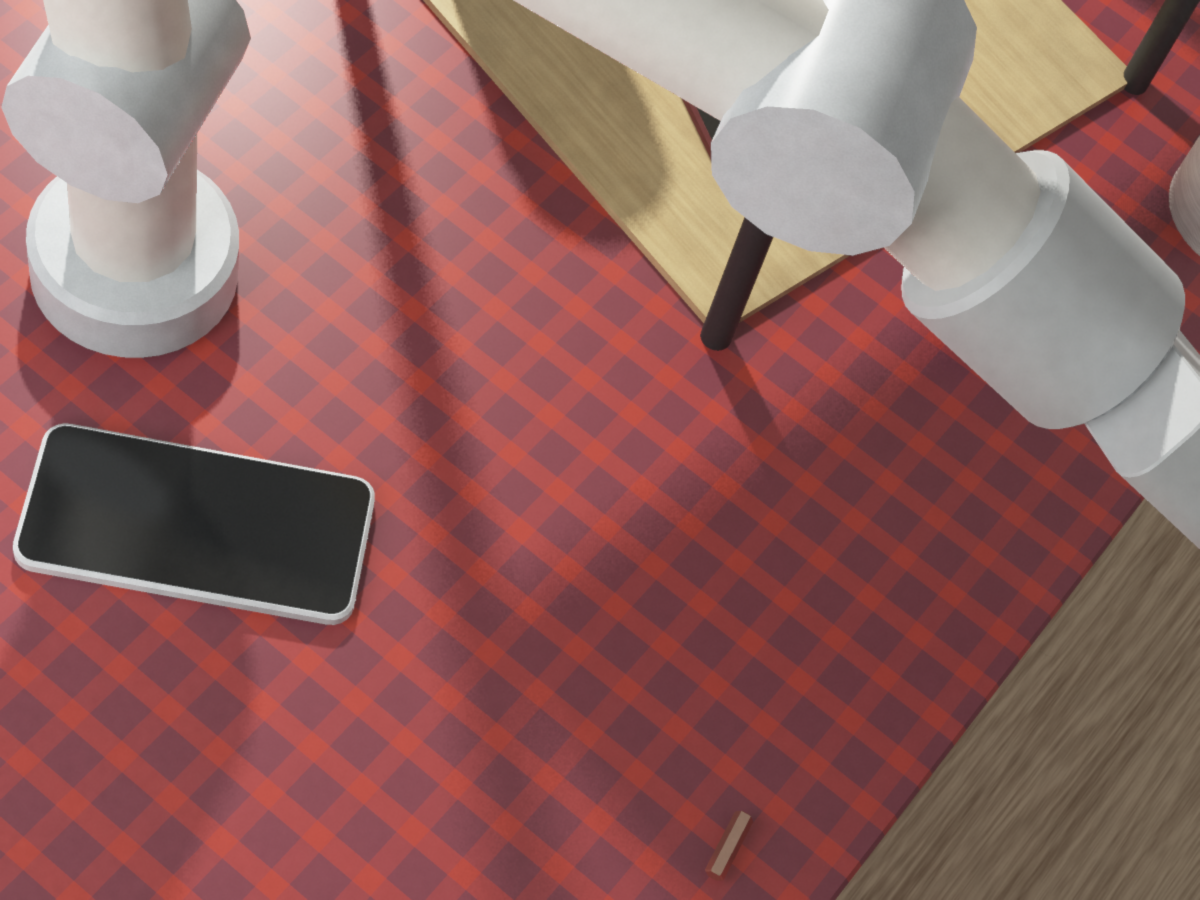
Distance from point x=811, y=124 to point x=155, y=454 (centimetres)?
37.7

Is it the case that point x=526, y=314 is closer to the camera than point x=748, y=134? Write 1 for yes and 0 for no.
0

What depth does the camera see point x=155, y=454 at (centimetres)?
96.6

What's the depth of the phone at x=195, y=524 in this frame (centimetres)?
95.3

